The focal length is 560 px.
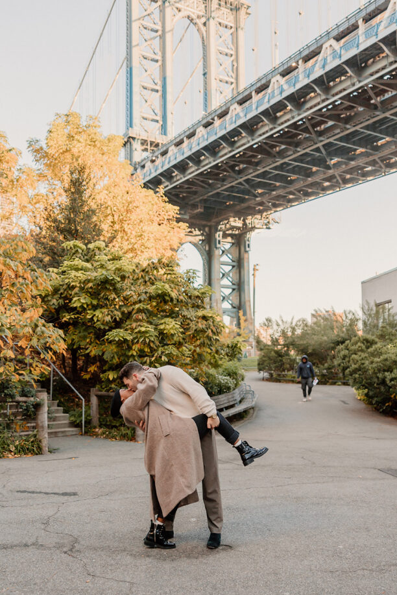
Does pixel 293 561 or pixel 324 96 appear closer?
pixel 293 561

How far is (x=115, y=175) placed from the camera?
77.3 feet

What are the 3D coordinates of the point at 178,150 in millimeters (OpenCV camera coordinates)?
(-1774, -12721, 49354)

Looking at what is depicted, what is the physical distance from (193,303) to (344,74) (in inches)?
1068

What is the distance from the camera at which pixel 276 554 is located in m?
4.18

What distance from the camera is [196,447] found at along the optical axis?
4357 mm

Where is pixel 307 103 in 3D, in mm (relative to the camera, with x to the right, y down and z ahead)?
(7127, -12638, 37094)

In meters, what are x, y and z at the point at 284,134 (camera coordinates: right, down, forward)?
(6.52, -12.34, 43.09)

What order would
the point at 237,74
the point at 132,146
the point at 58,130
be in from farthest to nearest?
the point at 237,74 → the point at 132,146 → the point at 58,130

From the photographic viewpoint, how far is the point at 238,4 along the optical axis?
6757 cm

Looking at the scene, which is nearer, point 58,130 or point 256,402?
point 256,402

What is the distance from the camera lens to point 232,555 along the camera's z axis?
4193mm

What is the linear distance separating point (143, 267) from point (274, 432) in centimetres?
477

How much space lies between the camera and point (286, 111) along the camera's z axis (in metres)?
39.4

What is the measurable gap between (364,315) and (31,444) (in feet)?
67.8

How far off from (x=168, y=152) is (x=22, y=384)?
145ft

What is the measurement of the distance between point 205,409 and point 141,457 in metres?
5.37

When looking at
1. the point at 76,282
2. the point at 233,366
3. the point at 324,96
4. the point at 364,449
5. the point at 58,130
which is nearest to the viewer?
the point at 364,449

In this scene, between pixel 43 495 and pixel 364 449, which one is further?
pixel 364 449

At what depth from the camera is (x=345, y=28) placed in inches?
1307

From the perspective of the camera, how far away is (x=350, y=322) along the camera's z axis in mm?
27263

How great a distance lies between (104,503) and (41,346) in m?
7.99

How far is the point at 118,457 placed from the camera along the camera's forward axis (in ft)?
30.5
